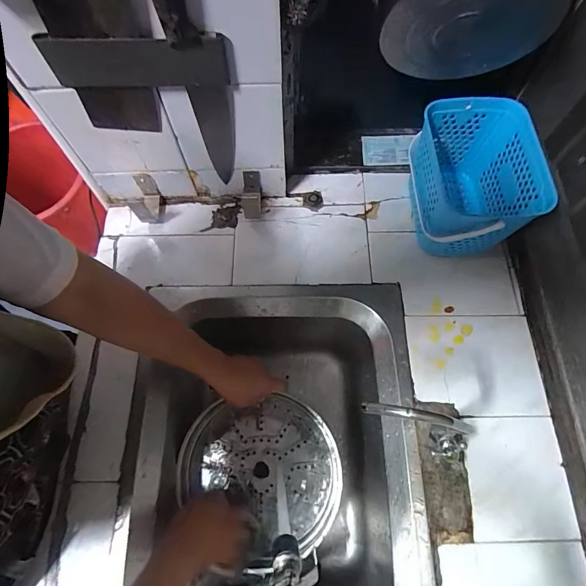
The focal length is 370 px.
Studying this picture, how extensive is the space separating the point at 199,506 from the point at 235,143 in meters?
0.528

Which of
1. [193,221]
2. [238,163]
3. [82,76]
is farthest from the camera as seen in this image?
[193,221]

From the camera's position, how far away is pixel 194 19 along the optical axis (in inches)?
14.79

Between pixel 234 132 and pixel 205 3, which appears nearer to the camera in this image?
pixel 205 3

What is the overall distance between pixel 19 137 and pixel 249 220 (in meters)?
0.481

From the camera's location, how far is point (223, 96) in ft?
1.514

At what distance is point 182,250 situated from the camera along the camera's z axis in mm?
617

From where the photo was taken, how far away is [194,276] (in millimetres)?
599

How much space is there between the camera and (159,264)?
1.994 ft

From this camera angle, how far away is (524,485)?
1.619 feet

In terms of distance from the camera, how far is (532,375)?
545mm

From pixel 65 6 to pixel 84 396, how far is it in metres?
0.454

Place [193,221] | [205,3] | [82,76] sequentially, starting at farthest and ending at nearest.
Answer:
1. [193,221]
2. [82,76]
3. [205,3]

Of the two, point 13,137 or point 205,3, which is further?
point 13,137

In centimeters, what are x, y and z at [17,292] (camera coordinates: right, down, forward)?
(-23.9, 0.0, 32.4)

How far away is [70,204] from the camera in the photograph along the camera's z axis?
2.110ft

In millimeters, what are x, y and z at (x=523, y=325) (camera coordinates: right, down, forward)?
(350, 49, 569)

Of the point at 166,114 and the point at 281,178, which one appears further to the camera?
the point at 281,178

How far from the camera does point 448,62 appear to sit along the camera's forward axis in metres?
0.475

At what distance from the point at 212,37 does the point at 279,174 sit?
0.234 m

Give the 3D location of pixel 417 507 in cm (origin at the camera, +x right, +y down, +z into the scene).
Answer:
(15.8, 27.3, 47.5)

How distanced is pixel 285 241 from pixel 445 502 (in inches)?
17.25

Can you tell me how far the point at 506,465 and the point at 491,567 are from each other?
12.2 cm
